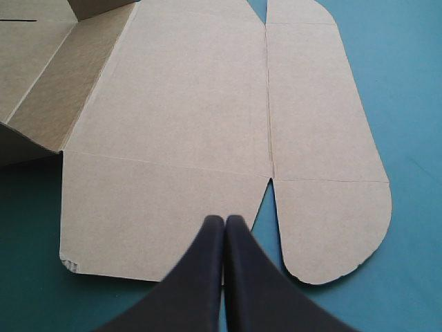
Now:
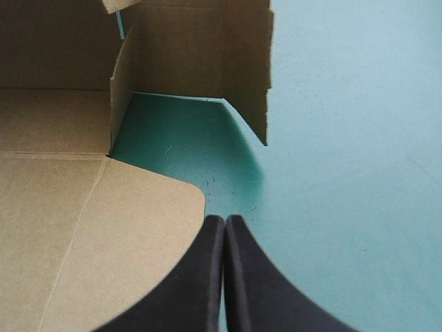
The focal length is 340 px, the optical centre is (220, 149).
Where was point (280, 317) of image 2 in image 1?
on the gripper
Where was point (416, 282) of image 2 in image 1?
[417, 281]
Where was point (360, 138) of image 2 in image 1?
[361, 139]
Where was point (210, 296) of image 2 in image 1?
on the gripper
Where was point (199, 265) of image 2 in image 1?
on the gripper
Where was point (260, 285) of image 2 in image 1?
on the gripper
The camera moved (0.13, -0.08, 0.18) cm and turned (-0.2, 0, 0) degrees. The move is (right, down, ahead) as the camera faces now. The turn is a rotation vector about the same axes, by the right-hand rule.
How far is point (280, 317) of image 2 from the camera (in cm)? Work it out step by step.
Match in image 1: it moves with the camera, so can't triangulate
Depth by eye ≈ 6.4 cm
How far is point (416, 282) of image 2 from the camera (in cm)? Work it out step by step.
Match in image 1: (417, 281)
Lens distortion: small
Corrected for the turn = (417, 281) rotated by (0.2, 0, 0) degrees = (417, 280)
Parallax in y = 280 - 282 = -2 px, too small to triangulate
Depth by eye ≈ 24.1 cm
